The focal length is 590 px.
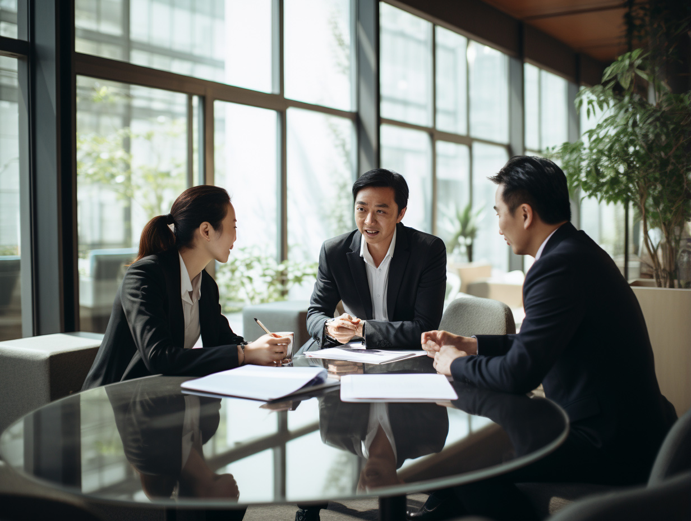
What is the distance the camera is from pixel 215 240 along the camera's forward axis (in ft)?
6.57

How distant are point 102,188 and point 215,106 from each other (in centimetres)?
118

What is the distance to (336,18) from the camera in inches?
224

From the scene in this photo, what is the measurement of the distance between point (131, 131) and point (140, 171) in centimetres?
27

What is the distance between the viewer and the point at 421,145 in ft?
22.4

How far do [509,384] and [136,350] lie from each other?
114 cm

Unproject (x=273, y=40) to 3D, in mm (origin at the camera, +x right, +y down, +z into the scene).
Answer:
(-611, -1866, 5023)

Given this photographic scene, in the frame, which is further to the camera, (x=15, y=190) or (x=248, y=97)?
(x=248, y=97)

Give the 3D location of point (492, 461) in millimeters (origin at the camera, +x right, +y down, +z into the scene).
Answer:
(246, 338, 995)

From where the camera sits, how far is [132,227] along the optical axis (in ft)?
13.0

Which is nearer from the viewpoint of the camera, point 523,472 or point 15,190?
point 523,472

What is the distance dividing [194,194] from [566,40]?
8450 mm

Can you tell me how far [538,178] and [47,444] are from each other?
129cm

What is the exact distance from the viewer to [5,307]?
332 centimetres

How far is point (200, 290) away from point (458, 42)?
20.7ft

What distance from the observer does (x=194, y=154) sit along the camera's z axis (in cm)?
440

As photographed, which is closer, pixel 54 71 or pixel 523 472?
pixel 523 472

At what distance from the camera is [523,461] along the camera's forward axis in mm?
996

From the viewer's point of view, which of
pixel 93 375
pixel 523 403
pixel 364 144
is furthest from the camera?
pixel 364 144

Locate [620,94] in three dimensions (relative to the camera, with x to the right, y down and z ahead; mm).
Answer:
(1777, -1073, 3836)

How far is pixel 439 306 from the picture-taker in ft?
7.86

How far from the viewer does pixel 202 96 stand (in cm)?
440

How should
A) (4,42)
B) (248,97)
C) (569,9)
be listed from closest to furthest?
1. (4,42)
2. (248,97)
3. (569,9)
